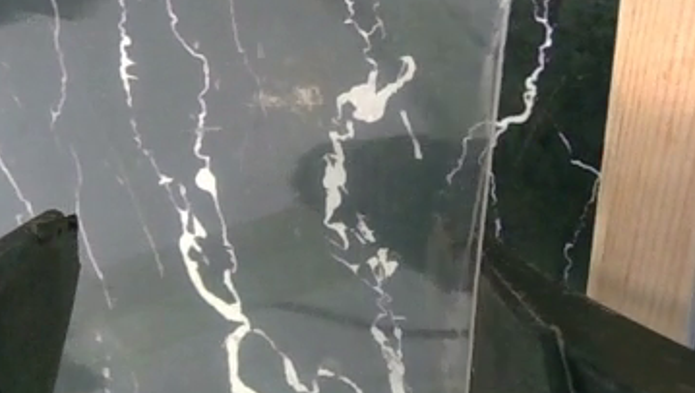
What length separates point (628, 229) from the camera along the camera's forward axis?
0.15 metres

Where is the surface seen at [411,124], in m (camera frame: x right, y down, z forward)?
(0.013, -0.016, 0.182)

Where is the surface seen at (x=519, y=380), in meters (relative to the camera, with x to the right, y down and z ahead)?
(0.019, 0.020, 0.096)

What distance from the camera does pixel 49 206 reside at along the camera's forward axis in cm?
26.0

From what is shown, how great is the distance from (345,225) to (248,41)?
49 mm

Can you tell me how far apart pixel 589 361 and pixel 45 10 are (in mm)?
194

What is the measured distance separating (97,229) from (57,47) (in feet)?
0.18

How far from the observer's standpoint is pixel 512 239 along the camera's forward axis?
7.09 inches

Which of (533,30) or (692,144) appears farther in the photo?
(533,30)

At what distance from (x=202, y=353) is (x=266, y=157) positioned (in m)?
0.07

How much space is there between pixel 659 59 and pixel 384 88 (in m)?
0.06

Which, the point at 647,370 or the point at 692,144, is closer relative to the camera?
the point at 647,370

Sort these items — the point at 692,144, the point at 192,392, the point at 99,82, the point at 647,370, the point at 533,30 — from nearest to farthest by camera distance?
the point at 647,370 < the point at 692,144 < the point at 533,30 < the point at 99,82 < the point at 192,392

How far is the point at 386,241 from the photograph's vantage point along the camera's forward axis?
7.76 inches

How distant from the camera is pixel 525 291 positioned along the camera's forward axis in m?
0.11

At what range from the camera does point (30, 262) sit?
11.9cm

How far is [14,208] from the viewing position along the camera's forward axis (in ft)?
0.89

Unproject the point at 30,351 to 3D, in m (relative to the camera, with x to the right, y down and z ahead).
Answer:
(-0.046, 0.022, 0.120)

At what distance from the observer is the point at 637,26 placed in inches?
5.30

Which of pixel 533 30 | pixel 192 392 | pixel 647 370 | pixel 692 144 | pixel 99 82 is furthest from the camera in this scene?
pixel 192 392

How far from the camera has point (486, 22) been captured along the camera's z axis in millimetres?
165

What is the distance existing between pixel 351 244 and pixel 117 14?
86 mm

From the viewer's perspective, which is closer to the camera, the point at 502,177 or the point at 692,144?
the point at 692,144
